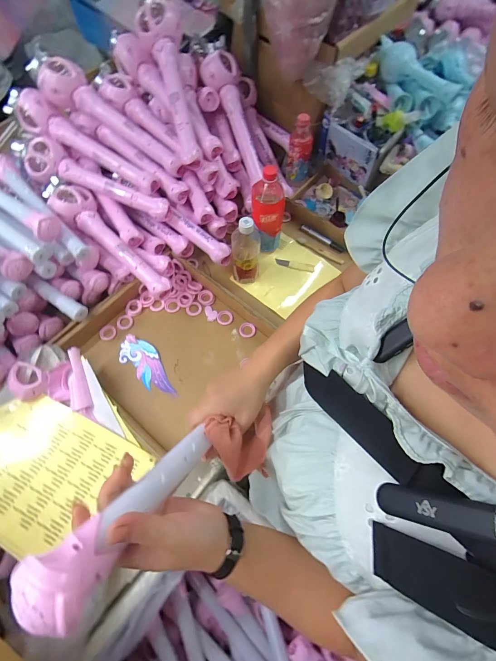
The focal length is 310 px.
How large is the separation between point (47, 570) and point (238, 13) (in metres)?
1.053

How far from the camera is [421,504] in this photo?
0.579 ft

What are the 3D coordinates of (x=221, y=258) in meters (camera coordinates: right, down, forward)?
(-0.059, -0.161, 0.696)

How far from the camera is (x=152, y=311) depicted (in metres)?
0.749

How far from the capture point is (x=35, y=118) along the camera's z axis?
0.677 meters

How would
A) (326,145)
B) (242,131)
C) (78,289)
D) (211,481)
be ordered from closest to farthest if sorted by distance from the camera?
(211,481), (78,289), (242,131), (326,145)

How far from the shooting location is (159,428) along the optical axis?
2.064 ft

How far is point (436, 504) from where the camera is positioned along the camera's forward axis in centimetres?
17.2

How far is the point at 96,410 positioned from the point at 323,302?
50.1 centimetres

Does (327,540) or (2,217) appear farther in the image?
(2,217)

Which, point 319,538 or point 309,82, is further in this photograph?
point 309,82

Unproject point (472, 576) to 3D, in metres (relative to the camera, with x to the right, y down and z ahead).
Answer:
(0.118, 0.129, 0.163)

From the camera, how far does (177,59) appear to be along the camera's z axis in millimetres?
690

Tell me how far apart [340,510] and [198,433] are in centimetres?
16.9

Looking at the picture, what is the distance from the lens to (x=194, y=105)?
2.381 feet

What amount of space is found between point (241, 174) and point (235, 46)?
0.966ft

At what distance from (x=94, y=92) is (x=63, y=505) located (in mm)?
834

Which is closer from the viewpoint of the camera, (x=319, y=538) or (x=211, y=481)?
(x=319, y=538)

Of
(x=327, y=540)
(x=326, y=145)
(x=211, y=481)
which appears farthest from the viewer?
(x=326, y=145)

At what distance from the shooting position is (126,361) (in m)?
0.701

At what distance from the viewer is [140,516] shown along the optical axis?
0.242m

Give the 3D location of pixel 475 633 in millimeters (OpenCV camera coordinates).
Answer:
(111, 148, 152)

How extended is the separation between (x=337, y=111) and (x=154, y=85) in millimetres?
448
